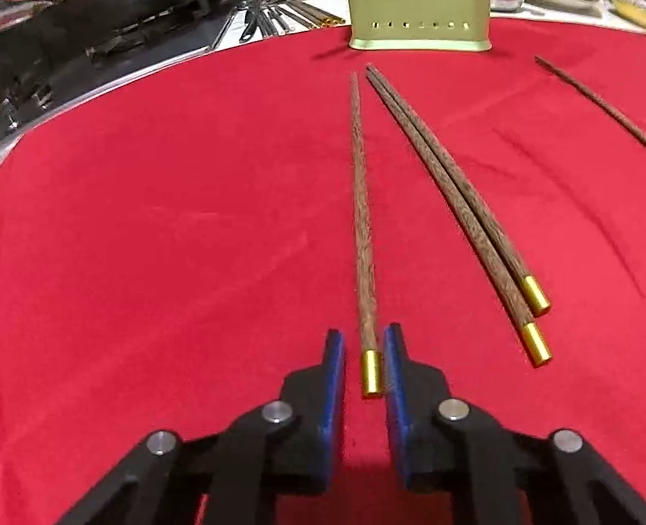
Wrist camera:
Quick one: how much further out is the point at <608, 68> than the point at <90, 225>? Answer in inches. Round it. Just the number. -> 2
how far away is the point at <444, 264> from the camera in this shot
Answer in inches. Round it. Just the number. -> 6
As seen in the photo, which lies farther from the camera: the point at <158, 349> or the point at <607, 387>? -> point at <158, 349>
Give me the direct distance from the point at <158, 349> to the point at <503, 109>. Answer in inches. Round it. Just the number. -> 10
Between the point at <90, 225> and the point at <590, 353>, how far is it? Answer in inches. Round it. Just the number. -> 11
hey which is further back, the point at <503, 109> or the point at <590, 353> -> point at <503, 109>
how far is it the point at <608, 68> to the point at <444, 264>
Answer in inches. Round it. Just the number. -> 13
